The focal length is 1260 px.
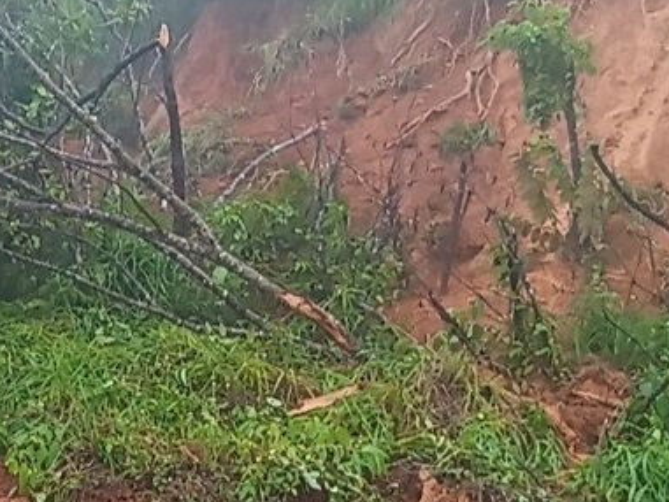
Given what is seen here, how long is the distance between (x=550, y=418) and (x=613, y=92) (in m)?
4.07

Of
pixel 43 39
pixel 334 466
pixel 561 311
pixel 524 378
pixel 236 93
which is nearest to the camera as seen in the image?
pixel 334 466

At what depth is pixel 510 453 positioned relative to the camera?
464 centimetres

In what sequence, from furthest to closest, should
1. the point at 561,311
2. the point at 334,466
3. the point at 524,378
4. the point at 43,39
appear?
the point at 43,39, the point at 561,311, the point at 524,378, the point at 334,466

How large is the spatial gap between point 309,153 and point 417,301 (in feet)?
9.06

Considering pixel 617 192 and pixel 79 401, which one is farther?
pixel 617 192

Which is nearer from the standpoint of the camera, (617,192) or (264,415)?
(264,415)

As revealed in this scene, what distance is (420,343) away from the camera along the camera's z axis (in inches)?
225

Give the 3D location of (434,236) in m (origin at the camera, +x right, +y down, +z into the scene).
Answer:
(0.61, -0.09, 7.70)

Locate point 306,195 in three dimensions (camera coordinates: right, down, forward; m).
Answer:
(-0.16, -0.31, 7.22)

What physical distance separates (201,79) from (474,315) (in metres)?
6.16

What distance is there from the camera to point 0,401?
4.78m

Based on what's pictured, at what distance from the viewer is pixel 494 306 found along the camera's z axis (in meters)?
6.76

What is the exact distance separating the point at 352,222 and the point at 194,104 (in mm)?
3619

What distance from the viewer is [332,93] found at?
33.0 ft

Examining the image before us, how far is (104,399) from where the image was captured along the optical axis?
15.4 feet

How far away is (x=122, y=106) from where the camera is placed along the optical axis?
9.28 m

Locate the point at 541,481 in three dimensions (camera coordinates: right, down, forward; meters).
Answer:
(0.77, 0.86, 4.61)

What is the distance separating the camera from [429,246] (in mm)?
7648

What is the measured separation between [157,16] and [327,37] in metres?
2.08

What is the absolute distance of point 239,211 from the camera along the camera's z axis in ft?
21.9

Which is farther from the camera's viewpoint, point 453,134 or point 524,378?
point 453,134

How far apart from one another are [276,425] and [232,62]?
7312mm
